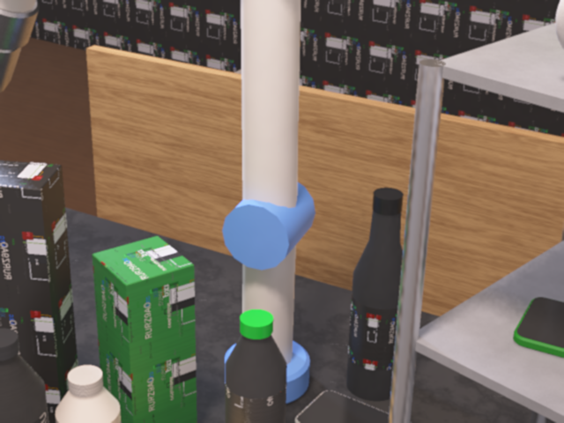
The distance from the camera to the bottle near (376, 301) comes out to 98.8 centimeters.
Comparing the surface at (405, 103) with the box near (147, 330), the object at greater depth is the surface at (405, 103).
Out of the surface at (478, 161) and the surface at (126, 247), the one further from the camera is the surface at (478, 161).
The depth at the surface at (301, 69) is 424.4 centimeters.
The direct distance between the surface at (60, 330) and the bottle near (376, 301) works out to 31.4 centimeters.
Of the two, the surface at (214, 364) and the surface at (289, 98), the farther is the surface at (214, 364).
